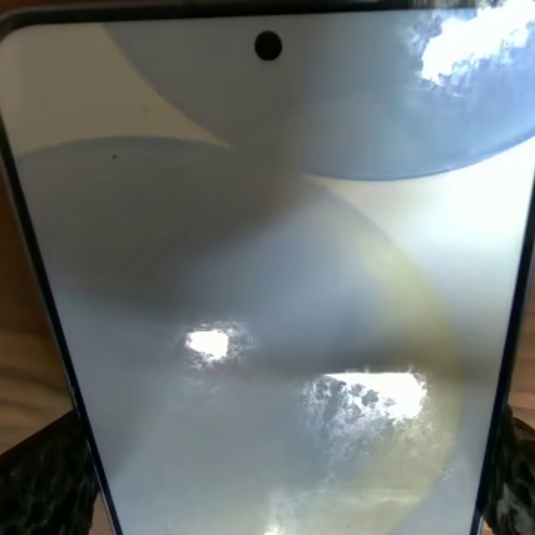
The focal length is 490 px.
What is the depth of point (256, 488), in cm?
9.1
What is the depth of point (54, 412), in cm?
9.4
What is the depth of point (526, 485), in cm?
8.1
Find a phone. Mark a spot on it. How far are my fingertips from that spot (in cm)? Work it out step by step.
Where the fingertips would meet: at (296, 439), depth ≈ 9.5 cm
Phone: at (278, 158), depth ≈ 6.5 cm
Ahead = object depth − fingertip depth = 6.5 − 9.5 = -3.0 cm
Right of the fingertips ≈ -0.2 cm
Down from the fingertips ≈ -4.8 cm
Total distance = √(ahead² + right² + down²) = √((-3.0)² + (-0.2)² + (-4.8)²) = 5.7 cm
